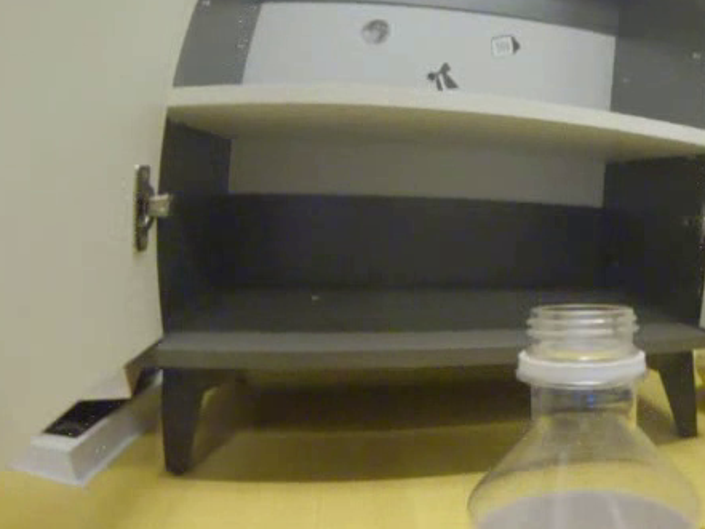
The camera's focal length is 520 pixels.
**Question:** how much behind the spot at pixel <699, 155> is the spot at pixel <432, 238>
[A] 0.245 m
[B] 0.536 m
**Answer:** A

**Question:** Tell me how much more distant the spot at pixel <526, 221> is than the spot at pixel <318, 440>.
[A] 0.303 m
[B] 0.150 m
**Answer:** B

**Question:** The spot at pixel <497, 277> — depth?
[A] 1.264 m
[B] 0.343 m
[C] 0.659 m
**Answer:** C

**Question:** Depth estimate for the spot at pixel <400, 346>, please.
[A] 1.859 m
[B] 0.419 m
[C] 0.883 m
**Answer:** B

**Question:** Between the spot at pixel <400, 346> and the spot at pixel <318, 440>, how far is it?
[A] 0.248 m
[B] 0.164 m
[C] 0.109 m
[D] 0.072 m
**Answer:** B

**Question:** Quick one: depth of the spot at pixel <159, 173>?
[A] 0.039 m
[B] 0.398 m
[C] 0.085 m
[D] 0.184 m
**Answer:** B

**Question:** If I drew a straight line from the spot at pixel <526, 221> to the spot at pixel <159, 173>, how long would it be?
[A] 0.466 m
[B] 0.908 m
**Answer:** A

